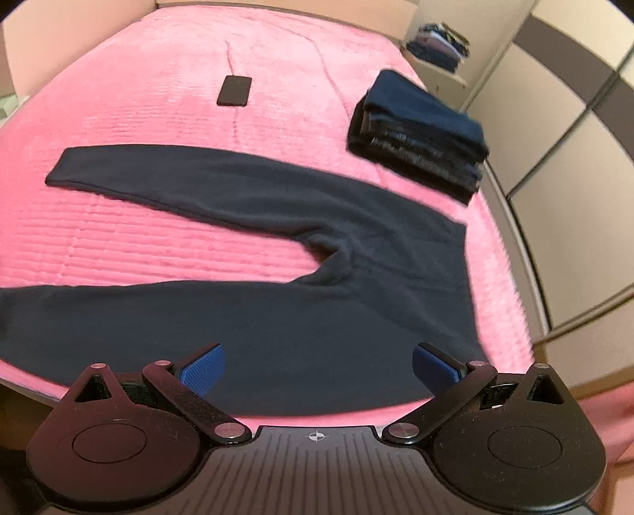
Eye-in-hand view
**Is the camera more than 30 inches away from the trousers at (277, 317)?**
Nope.

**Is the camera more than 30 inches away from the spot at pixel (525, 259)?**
Yep.

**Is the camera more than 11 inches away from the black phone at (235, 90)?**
Yep.

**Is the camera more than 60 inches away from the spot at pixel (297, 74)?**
Nope.

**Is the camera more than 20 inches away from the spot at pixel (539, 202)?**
Yep.

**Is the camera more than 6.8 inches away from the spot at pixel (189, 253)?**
Yep.

